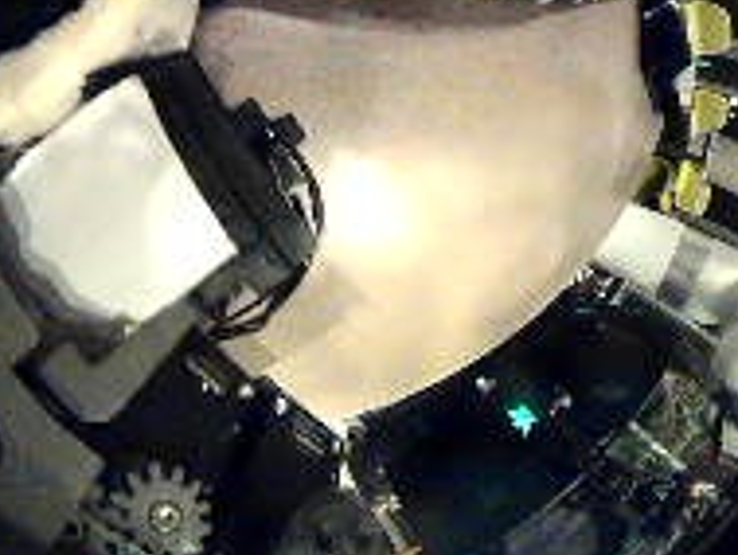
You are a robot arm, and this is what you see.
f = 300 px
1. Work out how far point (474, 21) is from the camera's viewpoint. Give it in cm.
Looks like 7 cm.
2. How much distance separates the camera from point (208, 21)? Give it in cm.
About 4 cm from the camera.
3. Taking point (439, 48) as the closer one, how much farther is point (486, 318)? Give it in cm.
Depth difference is 11 cm.
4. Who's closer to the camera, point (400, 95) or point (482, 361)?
Going with point (400, 95).
